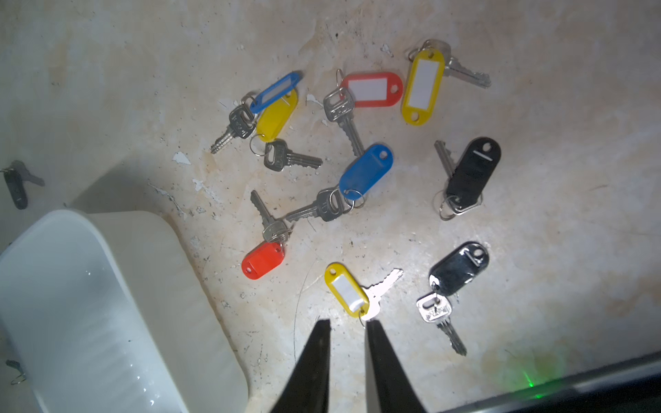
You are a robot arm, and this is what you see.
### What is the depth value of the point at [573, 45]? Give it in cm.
~14.8 cm

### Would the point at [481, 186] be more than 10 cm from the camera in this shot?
yes

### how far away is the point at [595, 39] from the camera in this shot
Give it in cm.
~14.5 cm

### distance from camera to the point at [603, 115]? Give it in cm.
~14.8 cm

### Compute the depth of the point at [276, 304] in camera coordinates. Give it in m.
~0.221 m

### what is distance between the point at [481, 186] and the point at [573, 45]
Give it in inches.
~3.9 in

